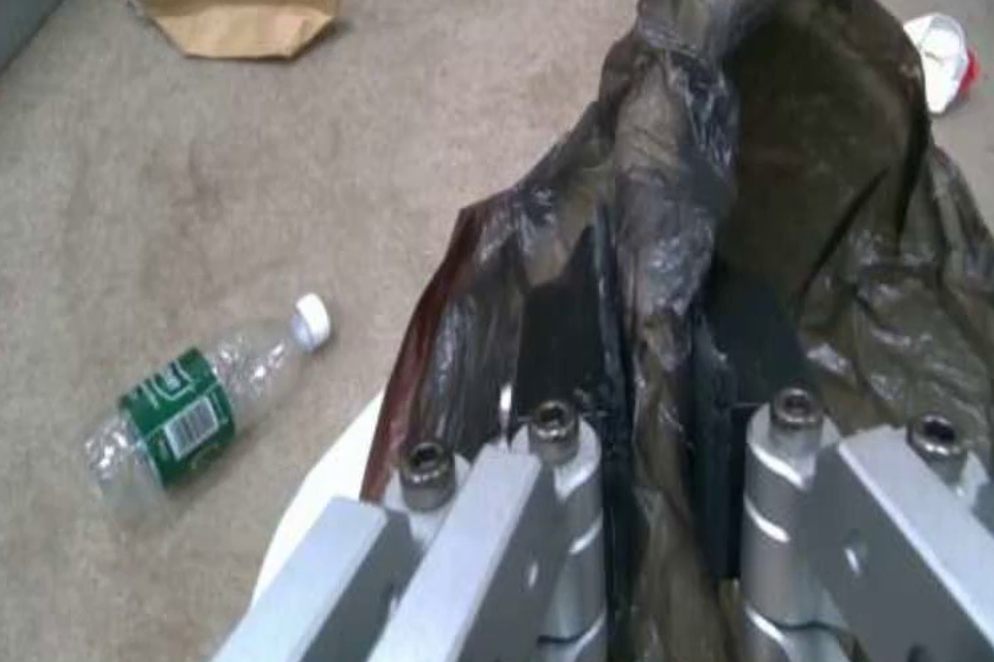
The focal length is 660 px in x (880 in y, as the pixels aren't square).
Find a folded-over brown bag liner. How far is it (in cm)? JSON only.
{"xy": [230, 11], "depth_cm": 72.1}
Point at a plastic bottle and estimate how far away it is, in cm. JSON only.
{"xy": [176, 422], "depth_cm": 45.7}
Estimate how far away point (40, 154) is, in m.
0.613
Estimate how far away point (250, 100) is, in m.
0.691
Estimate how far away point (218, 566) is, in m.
0.472
